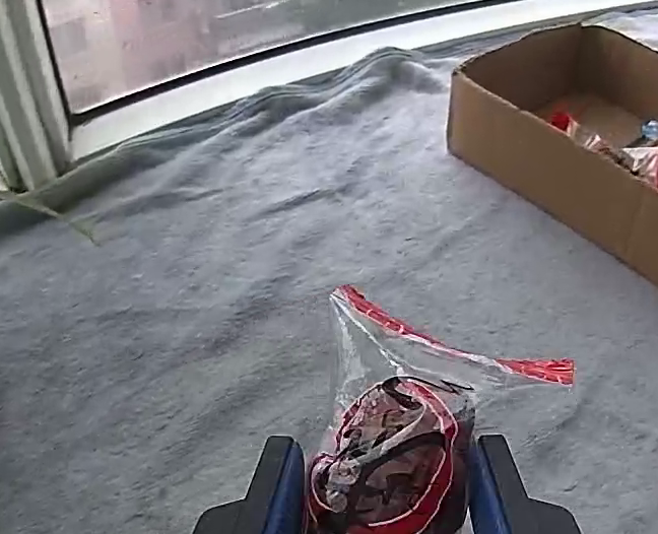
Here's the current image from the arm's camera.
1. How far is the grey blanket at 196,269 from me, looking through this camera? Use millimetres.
The depth is 347 mm.
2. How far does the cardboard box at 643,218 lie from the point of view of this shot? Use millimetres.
About 300 mm from the camera.
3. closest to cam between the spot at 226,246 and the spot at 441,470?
Should be the spot at 441,470.
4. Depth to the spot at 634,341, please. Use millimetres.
Depth: 290 mm.
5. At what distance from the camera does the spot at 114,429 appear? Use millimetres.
I'd estimate 272 mm.
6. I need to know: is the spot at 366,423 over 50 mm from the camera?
yes
